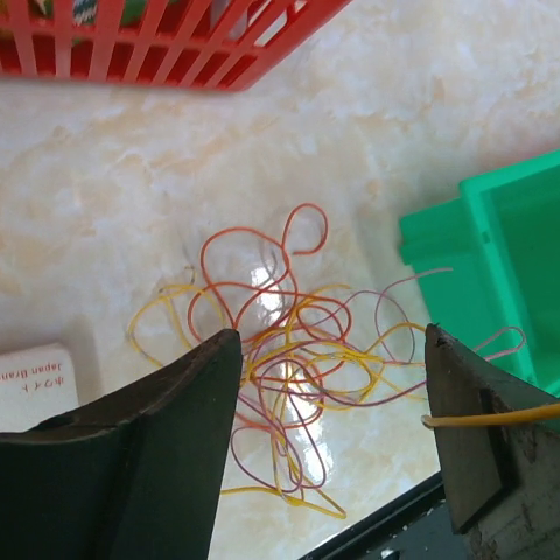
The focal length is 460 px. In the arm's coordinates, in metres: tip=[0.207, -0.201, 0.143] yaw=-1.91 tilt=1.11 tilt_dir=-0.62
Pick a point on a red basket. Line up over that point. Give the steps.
Red basket: pixel (173, 47)
Spot straight below the gripper: (222, 347)
Error right in the image ≈ -0.046 m
Error up in the image ≈ 0.131 m
Image right, in the arm's axes = (cos(yaw), sin(yaw)) = (cos(-1.91), sin(-1.91)) = (-0.333, -0.943)
Image up, in the arm's axes = (-sin(yaw), cos(yaw)) = (0.943, -0.333)
Move = error right × image right + error up × image up = -0.046 × (-0.333, -0.943) + 0.131 × (0.943, -0.333) = (0.139, 0.000) m
Goal = tip + move = (0.207, -0.201) + (0.139, 0.000) = (0.346, -0.201) m
Length of the move = √(0.139² + 0.000²) = 0.139 m
Lined up before moving (within 0.02 m)? 0.139 ≥ 0.02, so no
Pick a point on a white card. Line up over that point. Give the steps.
White card: pixel (12, 391)
Spot straight below the gripper: (222, 347)
Error right in the image ≈ -0.097 m
Error up in the image ≈ -0.020 m
Image right, in the arm's axes = (cos(yaw), sin(yaw)) = (cos(-1.91), sin(-1.91)) = (-0.333, -0.943)
Image up, in the arm's axes = (-sin(yaw), cos(yaw)) = (0.943, -0.333)
Move = error right × image right + error up × image up = -0.097 × (-0.333, -0.943) + (-0.020) × (0.943, -0.333) = (0.013, 0.098) m
Goal = tip + move = (0.207, -0.201) + (0.013, 0.098) = (0.220, -0.103) m
Length of the move = √(0.013² + 0.098²) = 0.099 m
Lined up before moving (within 0.02 m)? 0.099 ≥ 0.02, so no
